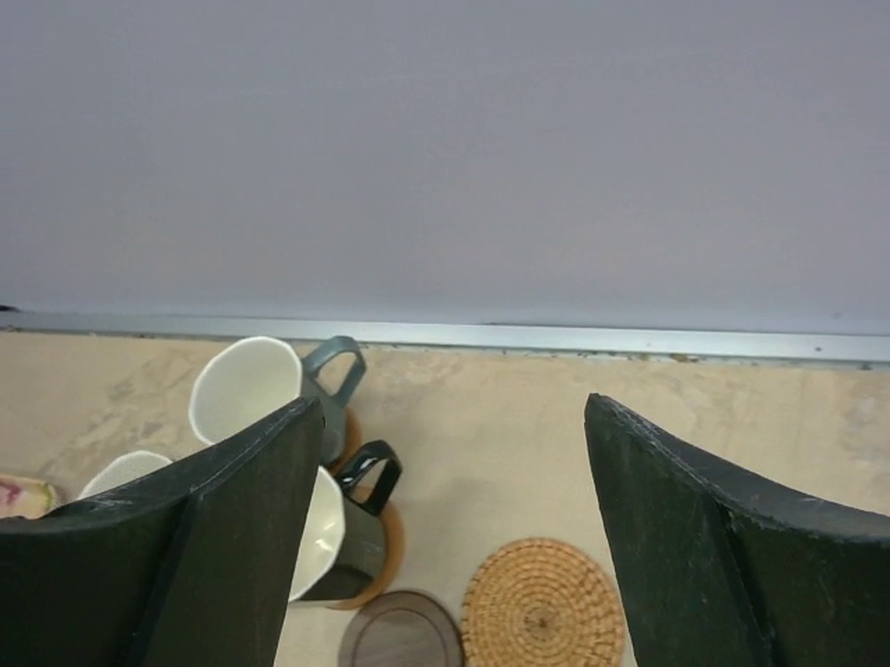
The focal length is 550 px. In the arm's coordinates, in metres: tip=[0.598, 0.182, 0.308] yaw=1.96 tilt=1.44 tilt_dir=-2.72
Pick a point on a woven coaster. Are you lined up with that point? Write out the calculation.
Woven coaster: pixel (543, 605)
Where the gripper would land, going straight down: (550, 573)
Offset right in the image ≈ -0.007 m
Offset up in the image ≈ -0.021 m
Image right, in the arm's axes = (cos(yaw), sin(yaw)) = (cos(1.96), sin(1.96)) = (-0.379, 0.925)
Image up, in the arm's axes = (-sin(yaw), cos(yaw)) = (-0.925, -0.379)
Move = offset right * image right + offset up * image up = -0.007 * (-0.379, 0.925) + (-0.021) * (-0.925, -0.379) = (0.022, 0.001) m
Target = tip + move = (0.598, 0.182) + (0.022, 0.001) = (0.620, 0.183) m
Length of the move = sqrt(0.022^2 + 0.001^2) = 0.022 m
Lined up (within 0.02 m)? 0.022 >= 0.02, so no
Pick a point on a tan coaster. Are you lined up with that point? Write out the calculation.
Tan coaster: pixel (391, 517)
Where the gripper would land, going straight down: (550, 573)
Offset right in the image ≈ -0.118 m
Offset up in the image ≈ 0.043 m
Image right, in the arm's axes = (cos(yaw), sin(yaw)) = (cos(1.96), sin(1.96)) = (-0.379, 0.925)
Image up, in the arm's axes = (-sin(yaw), cos(yaw)) = (-0.925, -0.379)
Move = offset right * image right + offset up * image up = -0.118 * (-0.379, 0.925) + 0.043 * (-0.925, -0.379) = (0.005, -0.125) m
Target = tip + move = (0.598, 0.182) + (0.005, -0.125) = (0.603, 0.057) m
Length of the move = sqrt(0.005^2 + (-0.125)^2) = 0.125 m
Lined up (within 0.02 m)? 0.125 >= 0.02, so no
